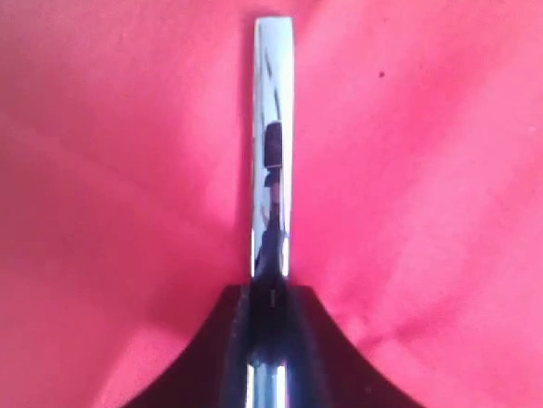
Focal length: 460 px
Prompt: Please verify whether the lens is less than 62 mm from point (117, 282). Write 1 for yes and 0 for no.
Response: 0

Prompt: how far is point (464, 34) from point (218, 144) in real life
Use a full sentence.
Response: In the real scene, point (218, 144) and point (464, 34) are separated by 64 mm, point to point.

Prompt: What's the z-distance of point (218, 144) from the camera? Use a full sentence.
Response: From where the picture was taken, point (218, 144) is about 116 mm away.

